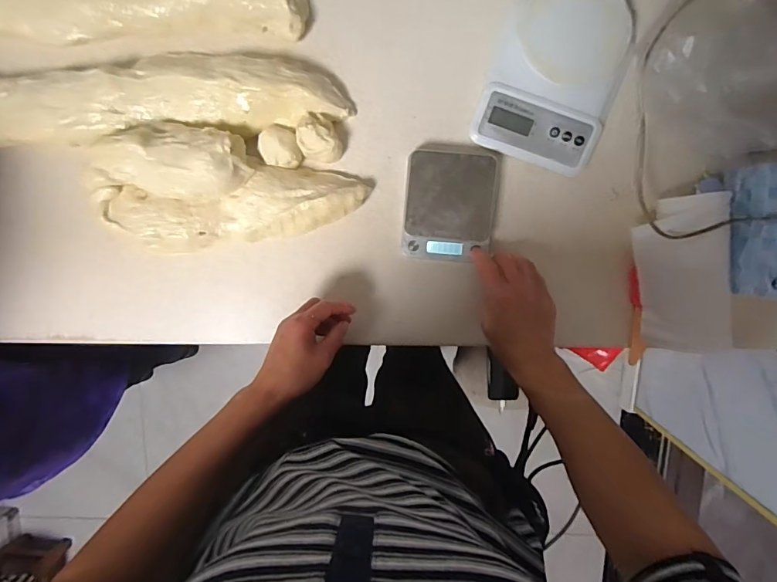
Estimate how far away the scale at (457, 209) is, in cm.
52.2
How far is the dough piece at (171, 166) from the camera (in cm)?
50.2
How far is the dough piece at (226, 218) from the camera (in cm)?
52.7
